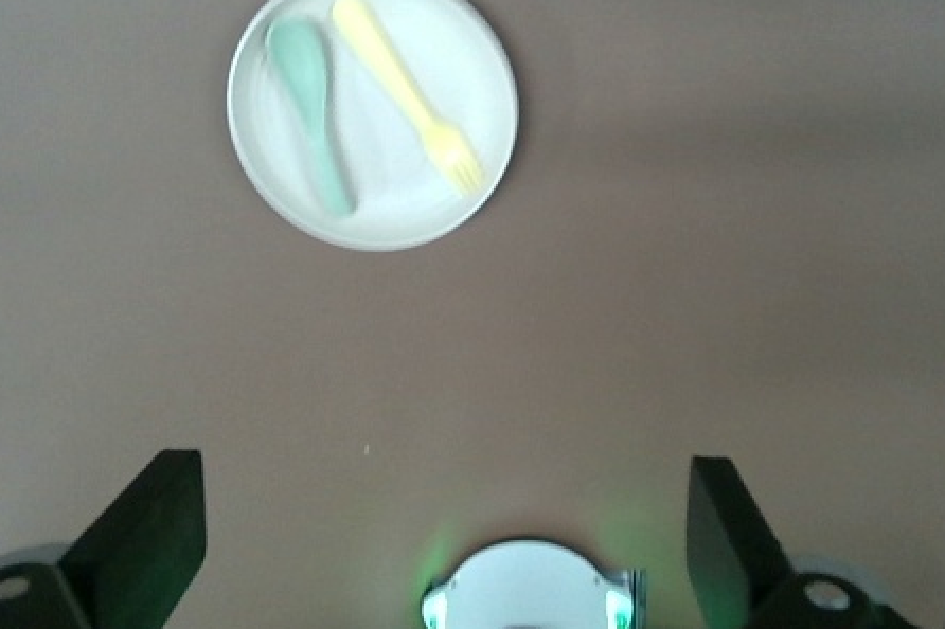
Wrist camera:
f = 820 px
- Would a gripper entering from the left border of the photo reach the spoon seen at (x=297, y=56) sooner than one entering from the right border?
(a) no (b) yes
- (b)
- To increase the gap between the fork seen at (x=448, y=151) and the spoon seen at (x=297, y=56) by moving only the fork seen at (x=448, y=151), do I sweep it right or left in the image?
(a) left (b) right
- (b)
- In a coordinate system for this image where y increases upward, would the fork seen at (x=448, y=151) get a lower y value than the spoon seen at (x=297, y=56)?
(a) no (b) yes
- (b)
